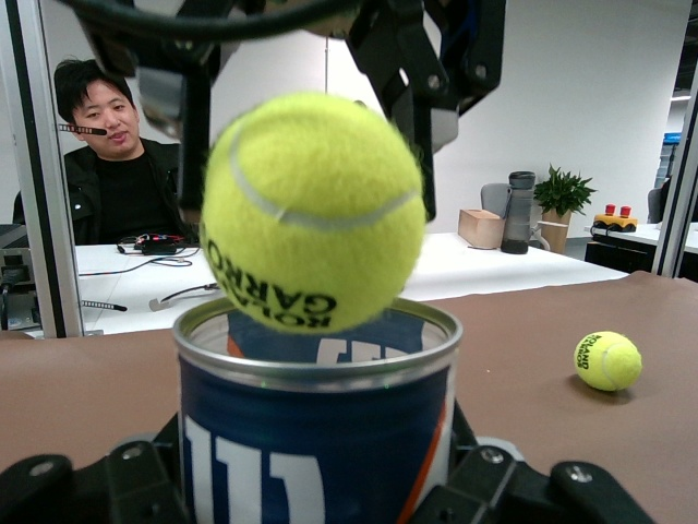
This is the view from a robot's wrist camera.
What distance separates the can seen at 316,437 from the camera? 9.0 cm
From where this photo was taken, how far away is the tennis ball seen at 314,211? 8.8 cm
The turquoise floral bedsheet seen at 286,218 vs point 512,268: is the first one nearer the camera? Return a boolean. not in the image
